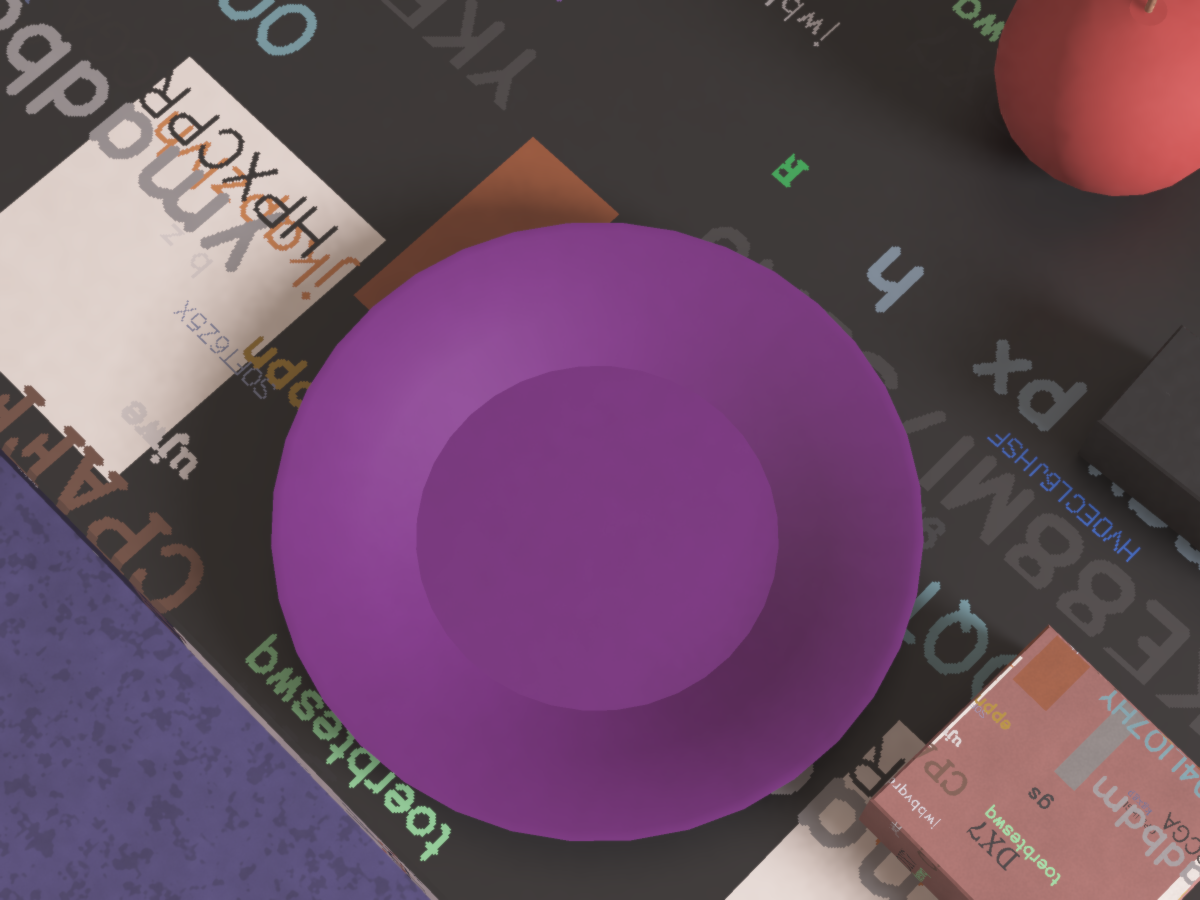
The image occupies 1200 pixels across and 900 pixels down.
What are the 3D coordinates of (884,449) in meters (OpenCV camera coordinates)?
(0.087, 0.000, 0.683)

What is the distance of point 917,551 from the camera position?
0.670m

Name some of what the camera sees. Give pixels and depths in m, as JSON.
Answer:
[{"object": "plate", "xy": [597, 531], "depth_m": 0.689}]

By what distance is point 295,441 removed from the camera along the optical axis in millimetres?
681

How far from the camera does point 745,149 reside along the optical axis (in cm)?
73.9

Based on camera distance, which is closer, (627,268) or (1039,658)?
(1039,658)

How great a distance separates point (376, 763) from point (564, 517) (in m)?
0.094

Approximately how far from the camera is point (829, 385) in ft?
2.273

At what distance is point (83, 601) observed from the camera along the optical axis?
4.719 feet

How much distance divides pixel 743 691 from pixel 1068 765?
97 mm

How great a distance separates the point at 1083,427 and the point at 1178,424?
3.9 cm

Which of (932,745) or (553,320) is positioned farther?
(553,320)

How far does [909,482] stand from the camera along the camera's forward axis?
26.66 inches

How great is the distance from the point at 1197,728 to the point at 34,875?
0.898 meters

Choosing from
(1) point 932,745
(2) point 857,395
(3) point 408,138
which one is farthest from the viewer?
(3) point 408,138

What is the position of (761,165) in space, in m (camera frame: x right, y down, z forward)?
(0.053, -0.094, 0.737)

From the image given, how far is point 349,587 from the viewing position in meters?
0.673

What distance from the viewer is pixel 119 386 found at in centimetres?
70.9
